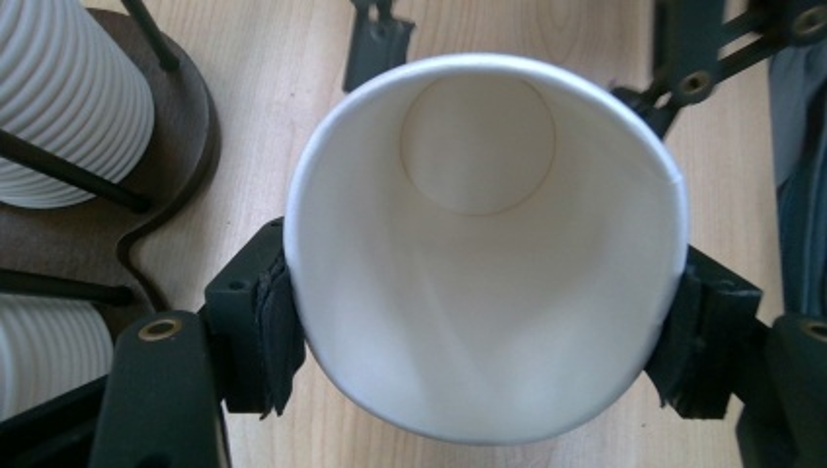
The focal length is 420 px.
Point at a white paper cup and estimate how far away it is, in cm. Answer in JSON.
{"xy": [486, 215], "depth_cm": 12.9}
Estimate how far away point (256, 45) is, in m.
0.204
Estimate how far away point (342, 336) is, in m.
0.082
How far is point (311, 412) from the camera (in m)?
0.174
